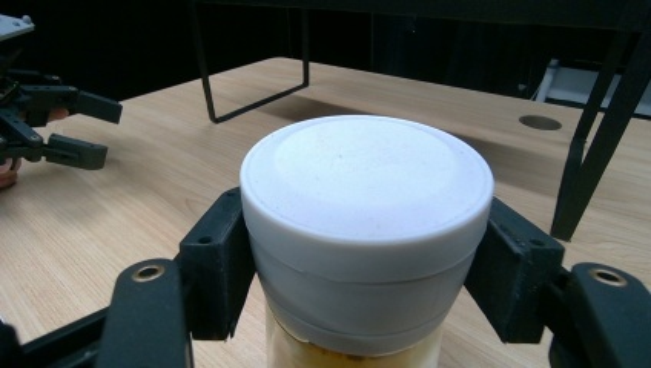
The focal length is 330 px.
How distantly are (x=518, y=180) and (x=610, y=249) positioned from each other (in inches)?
3.48

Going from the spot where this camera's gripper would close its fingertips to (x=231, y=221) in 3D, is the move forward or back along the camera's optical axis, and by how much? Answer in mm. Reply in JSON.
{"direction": "back", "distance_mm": 36}

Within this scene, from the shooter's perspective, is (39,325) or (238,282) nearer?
(238,282)

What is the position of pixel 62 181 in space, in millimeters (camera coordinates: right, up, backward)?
(-224, 2, -282)

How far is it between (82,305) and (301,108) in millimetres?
314

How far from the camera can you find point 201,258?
6.8 centimetres

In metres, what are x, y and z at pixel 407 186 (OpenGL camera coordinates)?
(0.017, -0.001, -0.069)

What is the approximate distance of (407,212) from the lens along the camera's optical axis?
0.062 metres

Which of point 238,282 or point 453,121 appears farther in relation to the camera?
point 453,121

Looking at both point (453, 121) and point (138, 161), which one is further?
point (453, 121)

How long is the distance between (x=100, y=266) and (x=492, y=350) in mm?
230

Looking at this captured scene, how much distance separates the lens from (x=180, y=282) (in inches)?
2.53

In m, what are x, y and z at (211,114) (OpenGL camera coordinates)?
(-0.131, 0.080, -0.383)

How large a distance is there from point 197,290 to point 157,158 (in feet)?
0.934

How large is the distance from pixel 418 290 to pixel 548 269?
0.090 feet

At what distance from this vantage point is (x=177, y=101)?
1.455ft

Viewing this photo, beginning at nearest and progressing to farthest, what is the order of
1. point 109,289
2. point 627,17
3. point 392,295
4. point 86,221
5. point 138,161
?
point 392,295 < point 627,17 < point 109,289 < point 86,221 < point 138,161

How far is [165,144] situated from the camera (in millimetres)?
341

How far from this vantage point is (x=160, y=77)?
1029mm

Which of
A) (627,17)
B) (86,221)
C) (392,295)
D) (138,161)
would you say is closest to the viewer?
(392,295)

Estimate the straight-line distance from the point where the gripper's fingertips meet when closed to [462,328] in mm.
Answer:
116

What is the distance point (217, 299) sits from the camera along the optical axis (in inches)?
2.78

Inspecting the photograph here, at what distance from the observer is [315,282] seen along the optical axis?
0.064 metres

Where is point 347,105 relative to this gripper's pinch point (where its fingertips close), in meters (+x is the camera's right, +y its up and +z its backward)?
(0.021, 0.110, -0.329)

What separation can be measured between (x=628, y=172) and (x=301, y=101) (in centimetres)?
35.3

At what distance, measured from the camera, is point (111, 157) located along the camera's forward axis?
1.043 feet

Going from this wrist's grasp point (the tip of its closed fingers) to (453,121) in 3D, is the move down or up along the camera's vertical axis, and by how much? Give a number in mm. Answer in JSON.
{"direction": "up", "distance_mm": 81}
